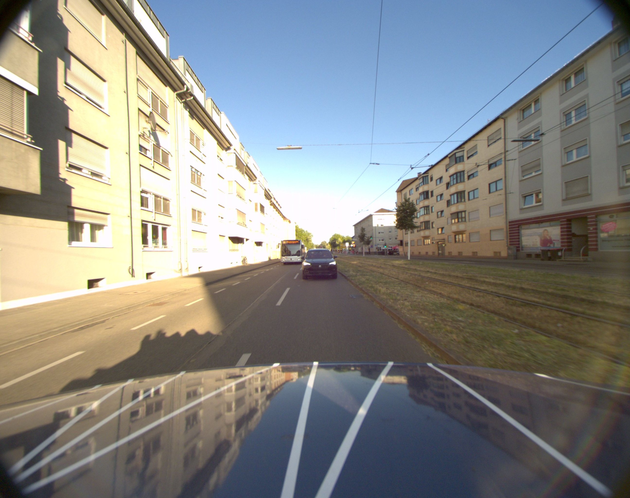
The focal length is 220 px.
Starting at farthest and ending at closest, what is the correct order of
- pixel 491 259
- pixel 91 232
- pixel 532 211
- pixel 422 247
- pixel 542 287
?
pixel 422 247
pixel 491 259
pixel 532 211
pixel 91 232
pixel 542 287

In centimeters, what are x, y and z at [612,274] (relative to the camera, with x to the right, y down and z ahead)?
(1536, 121, 1147)

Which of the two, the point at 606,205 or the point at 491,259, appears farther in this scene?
the point at 491,259

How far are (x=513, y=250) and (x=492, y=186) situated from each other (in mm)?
8336

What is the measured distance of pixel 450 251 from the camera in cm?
3433

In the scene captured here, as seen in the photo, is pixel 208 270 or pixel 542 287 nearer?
pixel 542 287

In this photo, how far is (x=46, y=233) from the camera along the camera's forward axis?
6869 mm

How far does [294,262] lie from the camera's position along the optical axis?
30224 mm

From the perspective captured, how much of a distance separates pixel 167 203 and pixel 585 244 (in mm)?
30979

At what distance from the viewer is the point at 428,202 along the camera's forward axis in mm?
40270

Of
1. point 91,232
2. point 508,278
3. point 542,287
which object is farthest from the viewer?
point 508,278

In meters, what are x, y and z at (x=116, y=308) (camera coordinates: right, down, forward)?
(-5.94, 1.70, 6.59)

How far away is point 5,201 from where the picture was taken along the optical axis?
5959mm

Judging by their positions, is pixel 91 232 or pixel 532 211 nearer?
pixel 91 232

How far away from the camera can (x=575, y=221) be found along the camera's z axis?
18.1 meters

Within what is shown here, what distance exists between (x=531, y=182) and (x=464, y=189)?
9.44m

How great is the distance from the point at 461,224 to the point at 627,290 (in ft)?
86.7

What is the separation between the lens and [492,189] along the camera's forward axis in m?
26.2

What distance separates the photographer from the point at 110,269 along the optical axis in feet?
29.6

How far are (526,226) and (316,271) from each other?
2312 cm

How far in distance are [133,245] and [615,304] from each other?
16.6m

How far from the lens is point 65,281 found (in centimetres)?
735

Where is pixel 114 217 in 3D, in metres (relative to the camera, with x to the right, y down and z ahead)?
(-8.44, -1.41, 9.27)
